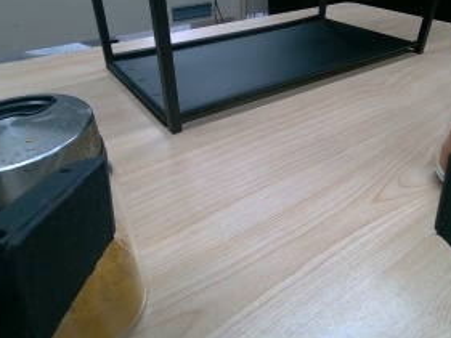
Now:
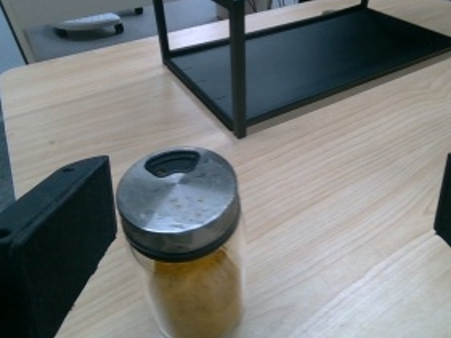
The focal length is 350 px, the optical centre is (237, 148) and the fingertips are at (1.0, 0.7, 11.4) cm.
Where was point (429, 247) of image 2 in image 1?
[377, 237]
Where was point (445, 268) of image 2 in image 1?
[394, 259]
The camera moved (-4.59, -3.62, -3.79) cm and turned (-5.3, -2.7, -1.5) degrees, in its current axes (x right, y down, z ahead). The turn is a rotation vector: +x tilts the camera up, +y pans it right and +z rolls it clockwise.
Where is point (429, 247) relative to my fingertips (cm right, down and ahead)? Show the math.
In image 1: (377, 237)
Lens distortion: small
Without the rotation = (377, 237) rotated by (5.3, 2.7, 1.5) degrees = (392, 208)
Parallax in y = 208 - 247 = -39 px
Pixels from centre = 208 - 148 = 60 px
Depth = (focal length · move down - pixels from centre · move ahead) / parallax = (350 · (-3.62) - 60 · (-3.79)) / (-39) = (-1267 - (-227.4)) / (-39) = -1039.6 / (-39) = 26.7 cm
Right of the camera ≈ 14.8 cm
Down from the camera ≈ 7.7 cm
Offset = (right, down, depth) - fingertips = (14.8, 7.7, 26.7) - (1.0, 0.7, 11.4) = (13.8, 7.0, 15.3) cm
Would closing now pinch that exact spot? no
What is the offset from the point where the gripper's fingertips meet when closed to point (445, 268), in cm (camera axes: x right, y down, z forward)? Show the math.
In image 1: (394, 259)
Lens distortion: small
Without the rotation = (394, 259) rotated by (5.3, 2.7, 1.5) degrees = (407, 231)
Parallax in x = 407 - 445 = -38 px
Pixels from centre = 407 - 237 = 170 px
Depth = (focal length · move right - pixels from centre · move ahead) / parallax = (350 · (-4.59) - 170 · (-3.79)) / (-38) = (-1606.5 - (-644.3)) / (-38) = -962.2 / (-38) = 25.3 cm
Right of the camera = (x - centre x) · depth / focal length = (445 - 237) · 25.3 / 350 = 15.0 cm
Down from the camera = (y - centre y) · depth / focal length = (268 - 148) · 25.3 / 350 = 8.7 cm
Offset = (right, down, depth) - fingertips = (15.0, 8.7, 25.3) - (1.0, 0.7, 11.4) = (14.0, 8.0, 13.9) cm
Would closing now pinch that exact spot? no
